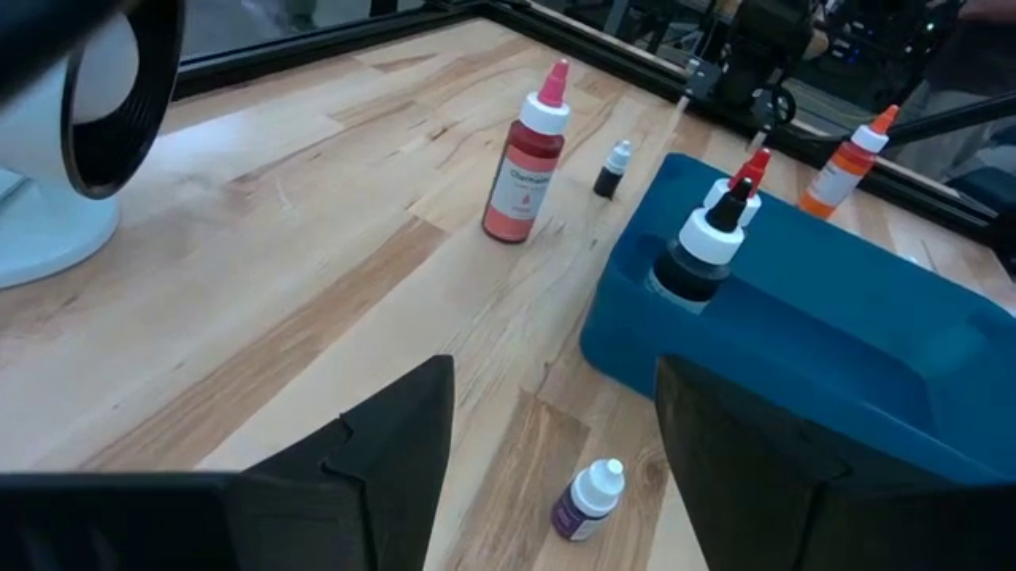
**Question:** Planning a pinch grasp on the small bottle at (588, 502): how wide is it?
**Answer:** 1.7 centimeters

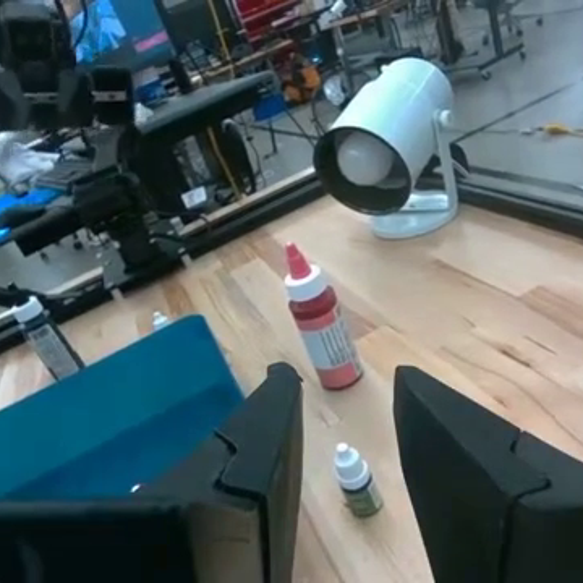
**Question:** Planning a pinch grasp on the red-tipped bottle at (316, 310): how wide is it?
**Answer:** 3.3 centimeters

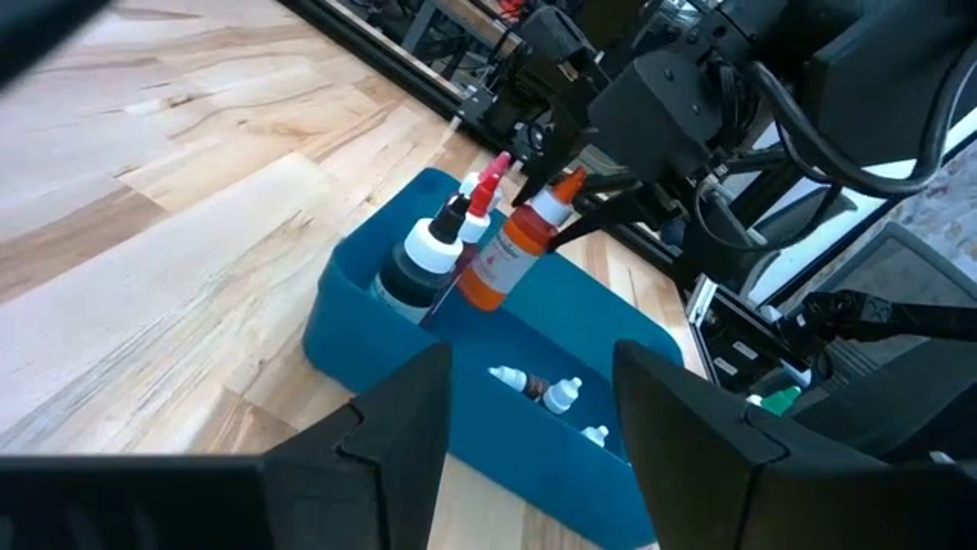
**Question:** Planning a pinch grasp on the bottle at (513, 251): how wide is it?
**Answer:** 3.2 centimeters

